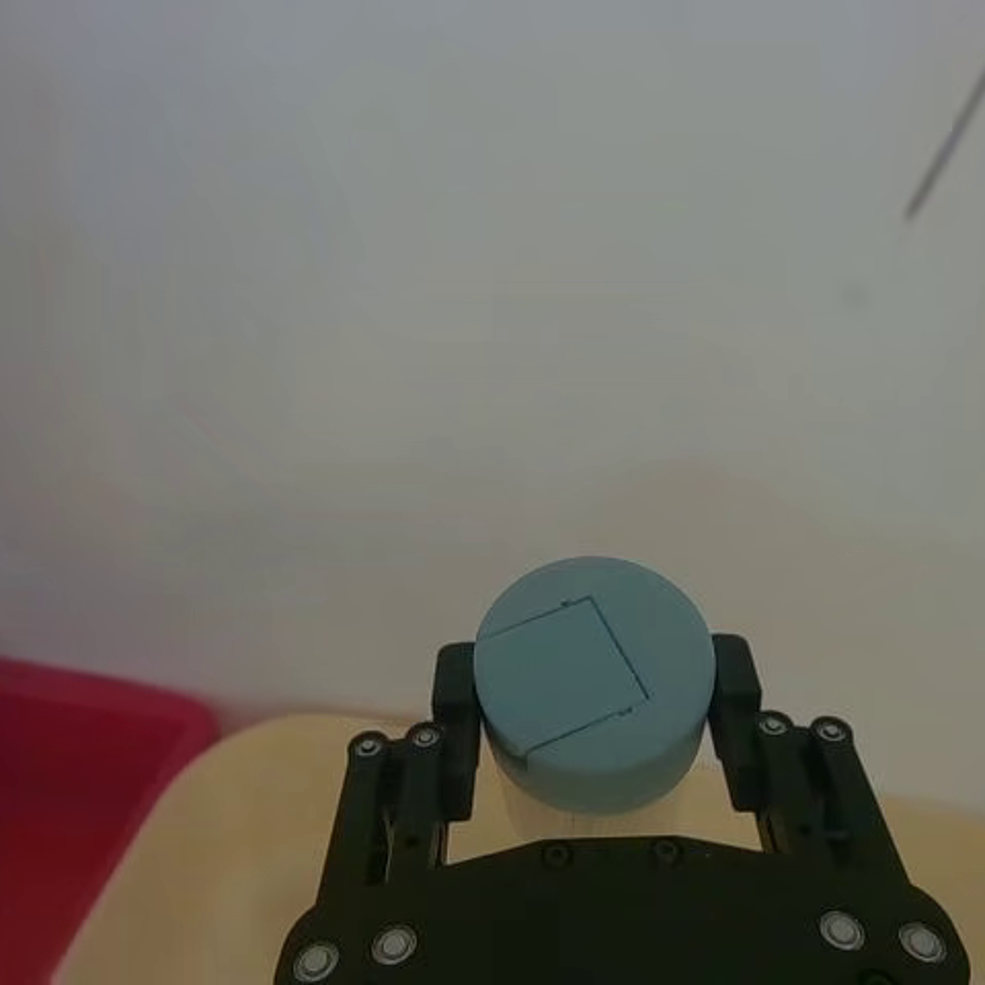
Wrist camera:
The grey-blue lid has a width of 1.9 in.
